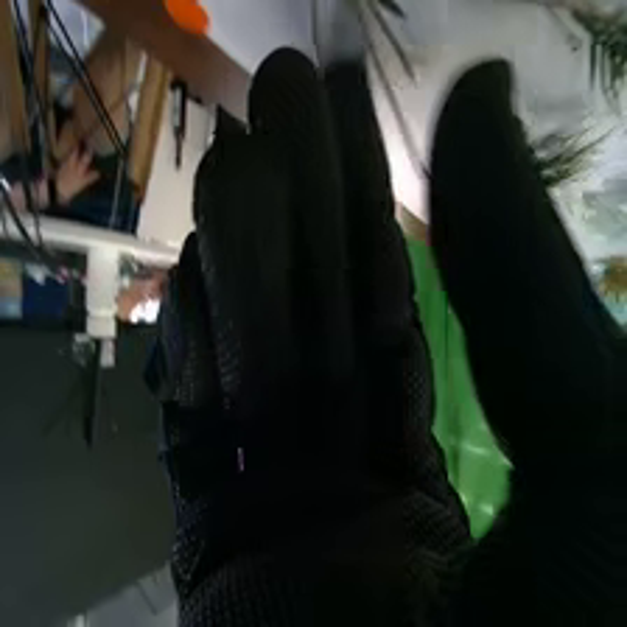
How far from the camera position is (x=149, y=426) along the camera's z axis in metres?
0.751

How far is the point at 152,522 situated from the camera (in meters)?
0.767

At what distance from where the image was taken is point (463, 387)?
1295mm

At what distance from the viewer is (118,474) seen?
2.282 feet

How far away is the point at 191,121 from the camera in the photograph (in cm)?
179.8

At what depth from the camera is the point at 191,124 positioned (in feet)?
5.899
